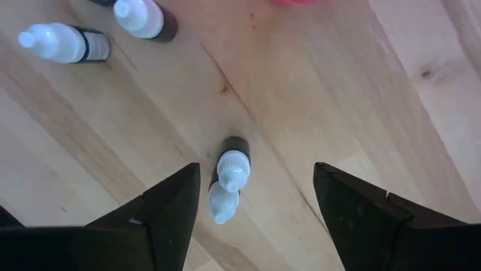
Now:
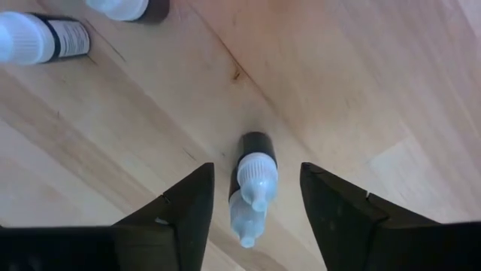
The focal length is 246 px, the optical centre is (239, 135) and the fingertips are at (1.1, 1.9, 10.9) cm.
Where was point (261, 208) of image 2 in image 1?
[233, 189]
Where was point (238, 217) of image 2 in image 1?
[215, 201]
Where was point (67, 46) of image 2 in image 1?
[93, 52]
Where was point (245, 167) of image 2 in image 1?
[224, 160]
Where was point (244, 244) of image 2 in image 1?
[217, 220]
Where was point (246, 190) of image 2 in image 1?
[222, 176]
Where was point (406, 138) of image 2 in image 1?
[357, 150]
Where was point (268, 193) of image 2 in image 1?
[240, 181]
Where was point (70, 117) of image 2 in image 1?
[81, 110]
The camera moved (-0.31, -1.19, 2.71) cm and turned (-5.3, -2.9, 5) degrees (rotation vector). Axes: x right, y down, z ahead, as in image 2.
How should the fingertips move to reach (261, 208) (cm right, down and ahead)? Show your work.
Same point in image 1: (233, 189)
Lens distortion: small
With the camera's turn undone = (233, 189) rotated by (5.3, 2.9, -5) degrees = (249, 165)
Parallax in y = 165 − 208 = -43 px
Pixels from centre = 165 − 135 = 30 px
Depth = (focal length × move down − pixels from centre × move ahead) ÷ parallax = (246 × (-1.19) − 30 × 2.71) ÷ (-43) = (-292.74 − 81.3) ÷ (-43) = -374.04 ÷ (-43) = 8.7 cm
Right of the camera = (x − centre x) × depth ÷ focal length = (261 − 239) × 8.7 ÷ 246 = 0.8 cm
Down from the camera = (y − centre y) × depth ÷ focal length = (208 − 135) × 8.7 ÷ 246 = 2.6 cm
From the fingertips = (right, down, depth) − fingertips = (0.8, 2.6, 8.7) − (1.1, 1.9, 10.9) = (-0.3, 0.7, -2.2) cm
Between the fingers? yes
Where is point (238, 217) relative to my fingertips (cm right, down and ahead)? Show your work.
Same point in image 1: (215, 201)
Lens distortion: small
With the camera's turn undone = (215, 201) rotated by (5.3, 2.9, -5) degrees = (233, 178)
Parallax in y = 178 − 217 = -39 px
Pixels from centre = 178 − 135 = 43 px
Depth = (focal length × move down − pixels from centre × move ahead) ÷ parallax = (246 × (-1.19) − 43 × 2.71) ÷ (-39) = (-292.74 − 116.53) ÷ (-39) = -409.27 ÷ (-39) = 10.5 cm
Right of the camera = (x − centre x) × depth ÷ focal length = (238 − 239) × 10.5 ÷ 246 = 0.0 cm
Down from the camera = (y − centre y) × depth ÷ focal length = (217 − 135) × 10.5 ÷ 246 = 3.5 cm
From the fingertips = (right, down, depth) − fingertips = (0.0, 3.5, 10.5) − (1.1, 1.9, 10.9) = (-1.1, 1.6, -0.4) cm
Between the fingers? maybe
